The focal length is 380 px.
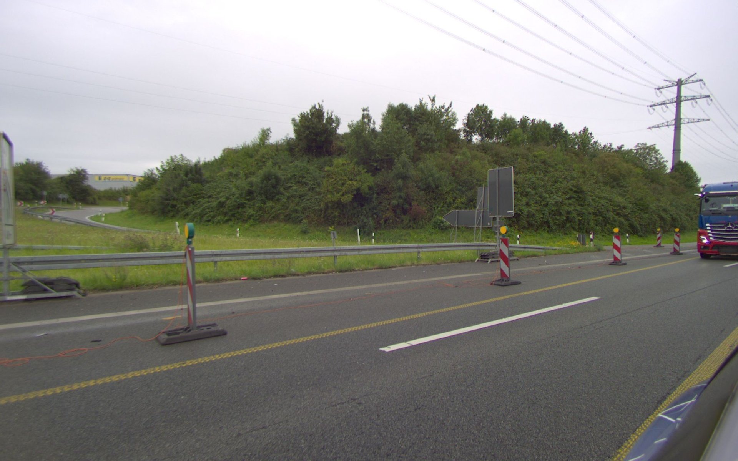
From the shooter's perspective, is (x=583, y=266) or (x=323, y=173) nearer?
(x=583, y=266)

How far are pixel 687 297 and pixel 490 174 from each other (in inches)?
387

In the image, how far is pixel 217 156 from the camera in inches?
2194

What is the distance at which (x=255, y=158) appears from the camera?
47961 millimetres

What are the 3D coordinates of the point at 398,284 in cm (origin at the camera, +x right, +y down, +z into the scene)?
(84, 139, 946)

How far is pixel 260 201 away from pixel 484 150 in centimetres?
2788

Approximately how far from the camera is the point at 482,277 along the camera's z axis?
36.0 feet

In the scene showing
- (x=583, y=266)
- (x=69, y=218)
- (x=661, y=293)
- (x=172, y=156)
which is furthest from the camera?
(x=172, y=156)

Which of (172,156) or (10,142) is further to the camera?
(172,156)

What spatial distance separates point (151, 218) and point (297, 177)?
19.1 metres

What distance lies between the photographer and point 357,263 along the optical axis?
43.8 ft

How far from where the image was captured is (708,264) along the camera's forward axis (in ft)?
50.1

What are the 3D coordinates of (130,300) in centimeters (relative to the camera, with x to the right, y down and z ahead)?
(-452, 139, 736)

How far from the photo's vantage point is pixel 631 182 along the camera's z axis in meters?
53.1

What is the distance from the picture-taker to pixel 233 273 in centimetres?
1050

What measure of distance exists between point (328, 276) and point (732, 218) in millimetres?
19763

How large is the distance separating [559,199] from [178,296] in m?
39.2

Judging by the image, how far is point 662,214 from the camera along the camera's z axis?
50.5 m

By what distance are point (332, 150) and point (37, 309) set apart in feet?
139

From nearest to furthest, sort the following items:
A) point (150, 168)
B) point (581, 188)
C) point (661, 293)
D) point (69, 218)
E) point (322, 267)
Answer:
point (661, 293) → point (322, 267) → point (69, 218) → point (581, 188) → point (150, 168)

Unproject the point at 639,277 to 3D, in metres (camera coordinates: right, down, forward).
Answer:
(8.04, 1.45, 11.12)

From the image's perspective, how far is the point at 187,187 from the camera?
4403 cm

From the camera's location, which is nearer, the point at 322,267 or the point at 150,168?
the point at 322,267
